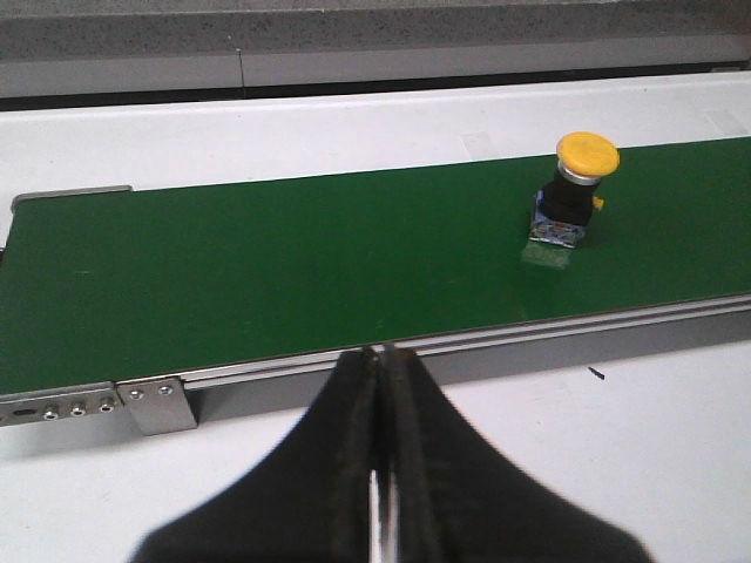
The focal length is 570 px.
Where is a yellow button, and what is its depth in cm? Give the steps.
Pixel: (588, 153)
Endpoints: (557, 154), (617, 154)
Span in pixels = 617 − 557 = 60 px
Real span ≈ 3.5 cm
Distance = focal length × real span ÷ span in pixels = 570 × 3.5 ÷ 60 = 33.2 cm
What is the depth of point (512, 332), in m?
0.36
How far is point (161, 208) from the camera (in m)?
0.40
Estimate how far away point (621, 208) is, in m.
0.42
